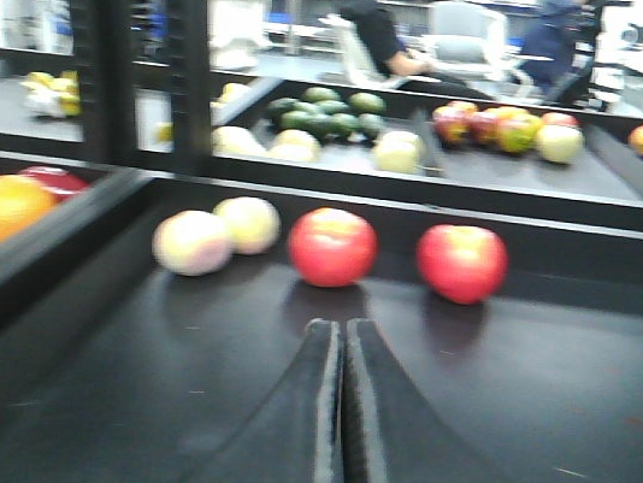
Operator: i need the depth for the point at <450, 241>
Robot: Roughly 697 mm
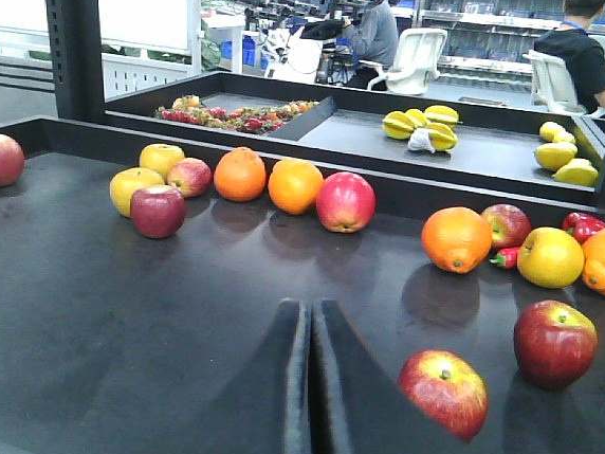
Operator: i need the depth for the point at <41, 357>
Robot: Roughly 528 mm
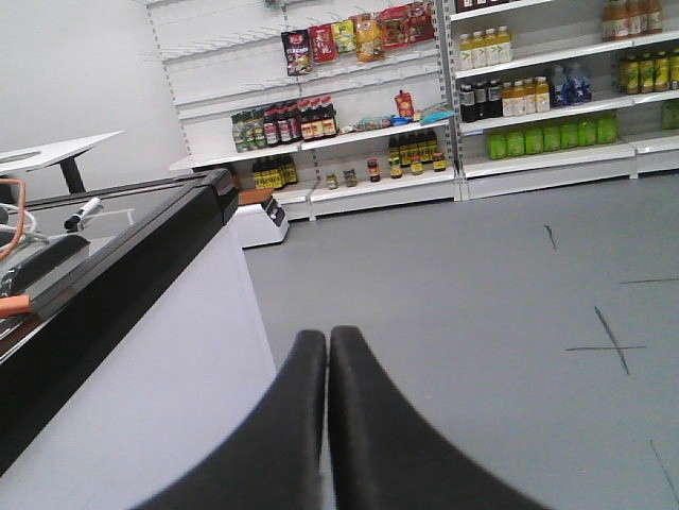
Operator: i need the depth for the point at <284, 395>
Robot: Roughly 100 mm
